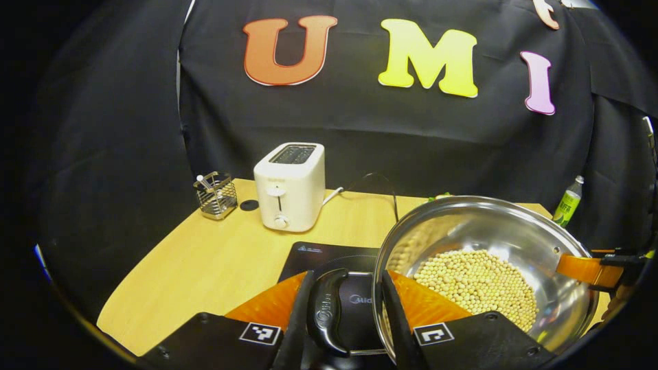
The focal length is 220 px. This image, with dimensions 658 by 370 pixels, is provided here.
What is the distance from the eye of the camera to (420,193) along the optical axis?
75.1cm

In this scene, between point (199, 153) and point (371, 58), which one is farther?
point (199, 153)

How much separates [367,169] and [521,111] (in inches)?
25.19

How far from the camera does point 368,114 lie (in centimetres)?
65.0

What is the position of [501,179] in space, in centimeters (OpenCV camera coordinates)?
(64.2, -1.8, 64.0)

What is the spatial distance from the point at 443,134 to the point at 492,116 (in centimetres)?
20.9

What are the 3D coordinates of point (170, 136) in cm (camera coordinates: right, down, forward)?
(-57.2, -18.4, 61.6)

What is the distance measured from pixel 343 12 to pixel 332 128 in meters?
0.45

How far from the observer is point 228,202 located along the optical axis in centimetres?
50.6

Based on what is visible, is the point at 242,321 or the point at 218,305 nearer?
the point at 242,321

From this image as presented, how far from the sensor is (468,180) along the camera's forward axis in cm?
68.4

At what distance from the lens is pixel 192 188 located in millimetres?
747

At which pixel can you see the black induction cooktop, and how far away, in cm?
[321, 251], 35.2 cm

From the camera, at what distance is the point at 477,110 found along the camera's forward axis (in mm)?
575

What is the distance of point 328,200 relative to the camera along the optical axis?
60.1cm

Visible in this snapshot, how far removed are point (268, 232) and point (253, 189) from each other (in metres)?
0.25

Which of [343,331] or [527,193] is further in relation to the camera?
[527,193]

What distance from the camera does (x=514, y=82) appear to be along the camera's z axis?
1.571ft
